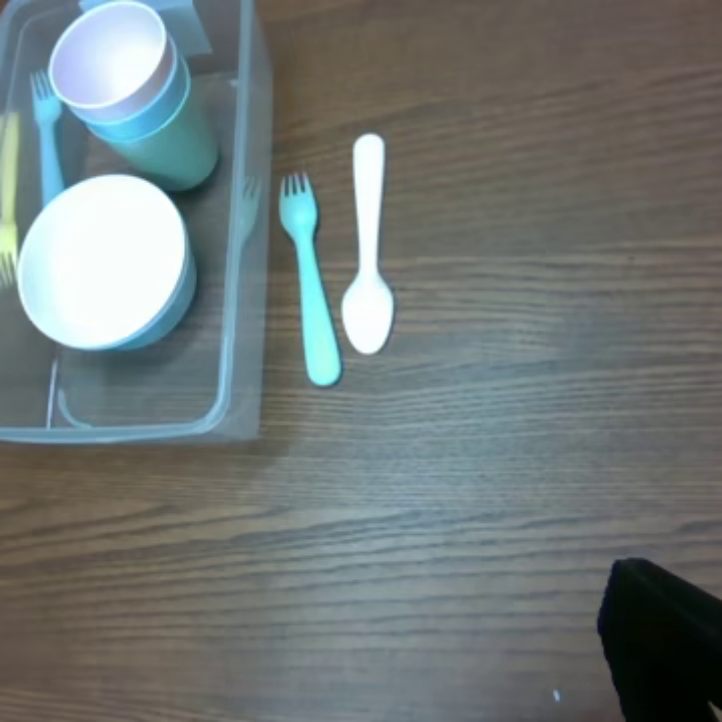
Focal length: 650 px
Prompt: how far ahead along the gripper direction is the white spoon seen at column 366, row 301
[metres] Just the number.
Response: 0.331

Prompt: lateral offset of the pink cup from the gripper fingers? [metres]
Response: 0.105 left

Prompt: The pink cup — how far ahead of the fingertips along the approach axis? [metres] Just the number.
Response: 0.360

